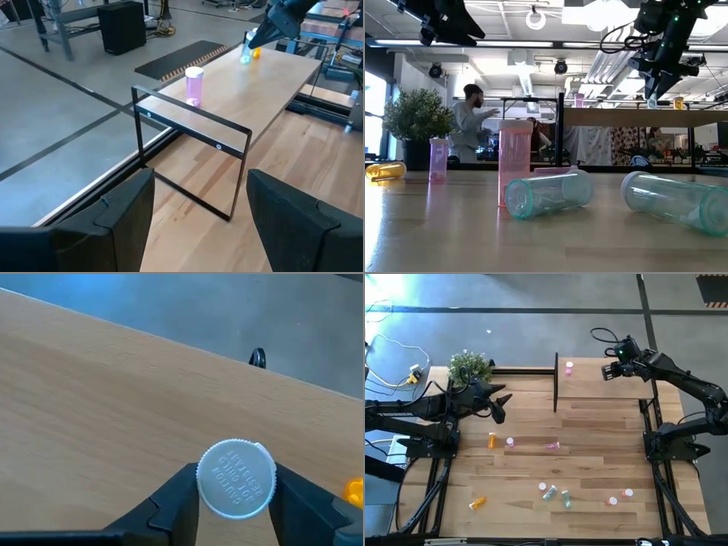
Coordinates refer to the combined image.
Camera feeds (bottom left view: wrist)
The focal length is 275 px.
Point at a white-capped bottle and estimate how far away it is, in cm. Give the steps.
Location: (237, 479)
Endpoints: (236, 438), (236, 519)
Span in pixels = 519 − 438 = 81 px
Real span ≈ 2.6 cm
Distance = focal length × real span / span in pixels = 275 × 2.6 / 81 = 8.8 cm
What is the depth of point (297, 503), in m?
0.08
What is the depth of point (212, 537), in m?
0.15
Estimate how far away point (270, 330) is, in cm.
137.4
